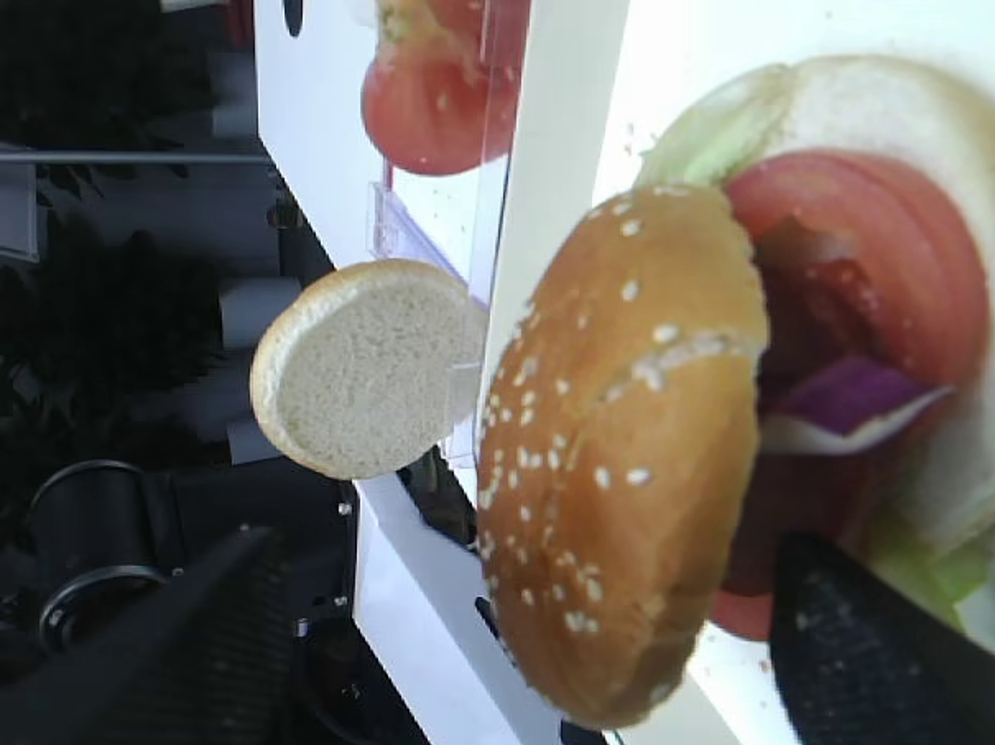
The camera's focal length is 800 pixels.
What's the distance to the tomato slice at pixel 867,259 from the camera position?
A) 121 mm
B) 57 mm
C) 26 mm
A
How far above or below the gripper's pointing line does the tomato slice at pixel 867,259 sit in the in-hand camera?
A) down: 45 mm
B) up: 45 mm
B
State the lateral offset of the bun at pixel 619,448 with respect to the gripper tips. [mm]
right: 11 mm
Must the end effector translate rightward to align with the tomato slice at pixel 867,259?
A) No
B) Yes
B
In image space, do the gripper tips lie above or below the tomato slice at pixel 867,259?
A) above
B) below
B
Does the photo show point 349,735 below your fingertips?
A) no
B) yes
B
